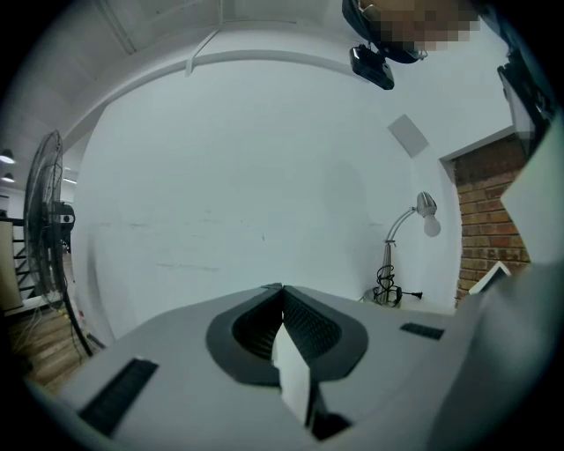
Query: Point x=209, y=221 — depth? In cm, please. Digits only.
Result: 43.0
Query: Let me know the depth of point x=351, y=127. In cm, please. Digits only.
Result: 51.7
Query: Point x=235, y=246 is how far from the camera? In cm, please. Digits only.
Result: 43.4
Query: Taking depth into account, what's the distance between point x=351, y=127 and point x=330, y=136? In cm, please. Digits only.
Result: 15.2
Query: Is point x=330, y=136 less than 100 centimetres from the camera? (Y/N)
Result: Y
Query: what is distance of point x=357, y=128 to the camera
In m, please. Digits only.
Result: 0.521
